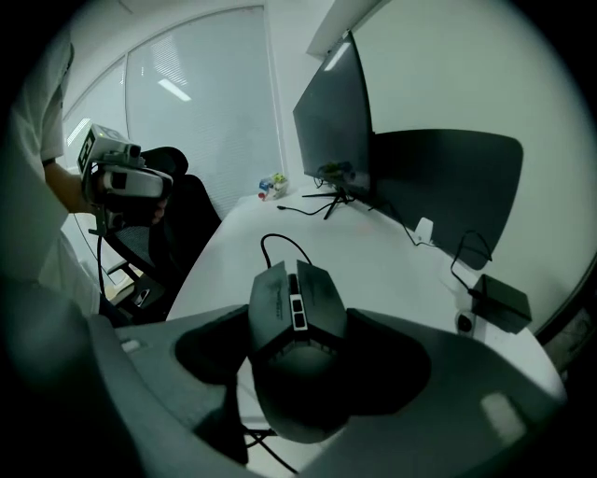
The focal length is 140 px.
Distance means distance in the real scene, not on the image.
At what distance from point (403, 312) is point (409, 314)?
0.035 feet

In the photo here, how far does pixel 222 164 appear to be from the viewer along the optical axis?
0.888m

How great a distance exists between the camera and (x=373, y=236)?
13.65 inches

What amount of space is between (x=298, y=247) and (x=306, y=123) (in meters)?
0.548

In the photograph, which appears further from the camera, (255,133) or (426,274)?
(255,133)

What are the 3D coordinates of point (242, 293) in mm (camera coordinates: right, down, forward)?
(-106, 104, 242)

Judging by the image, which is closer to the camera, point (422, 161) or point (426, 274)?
point (426, 274)

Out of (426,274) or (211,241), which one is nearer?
(426,274)

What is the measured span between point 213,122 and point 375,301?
128.4cm

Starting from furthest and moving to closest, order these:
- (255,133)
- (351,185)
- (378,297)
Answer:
1. (255,133)
2. (351,185)
3. (378,297)

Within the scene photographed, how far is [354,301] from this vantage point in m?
0.205

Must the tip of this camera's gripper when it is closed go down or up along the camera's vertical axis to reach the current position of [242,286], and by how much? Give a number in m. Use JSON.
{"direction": "down", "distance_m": 0.043}

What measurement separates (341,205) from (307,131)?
367 millimetres

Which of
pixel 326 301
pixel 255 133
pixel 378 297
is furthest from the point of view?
pixel 255 133

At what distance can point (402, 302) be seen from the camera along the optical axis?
18.4 centimetres

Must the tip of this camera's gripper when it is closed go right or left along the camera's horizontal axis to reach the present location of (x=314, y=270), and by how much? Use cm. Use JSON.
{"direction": "right", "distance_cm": 2.0}

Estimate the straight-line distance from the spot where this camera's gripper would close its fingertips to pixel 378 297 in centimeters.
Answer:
17.0

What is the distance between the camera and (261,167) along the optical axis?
97.2 cm

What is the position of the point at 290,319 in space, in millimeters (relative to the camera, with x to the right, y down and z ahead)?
(-6, 56, 88)

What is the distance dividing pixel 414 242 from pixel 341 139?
1.058 feet

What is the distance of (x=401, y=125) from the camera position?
40.3 cm

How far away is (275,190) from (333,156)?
42.2cm

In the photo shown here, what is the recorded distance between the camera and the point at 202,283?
0.890 feet

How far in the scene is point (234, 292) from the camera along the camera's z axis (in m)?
0.246

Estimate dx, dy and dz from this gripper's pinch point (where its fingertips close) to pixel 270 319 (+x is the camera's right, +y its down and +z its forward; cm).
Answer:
(-1.4, 0.4, -1.7)

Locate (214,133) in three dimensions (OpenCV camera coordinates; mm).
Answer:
(-609, -738, 770)

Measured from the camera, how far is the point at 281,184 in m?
0.760
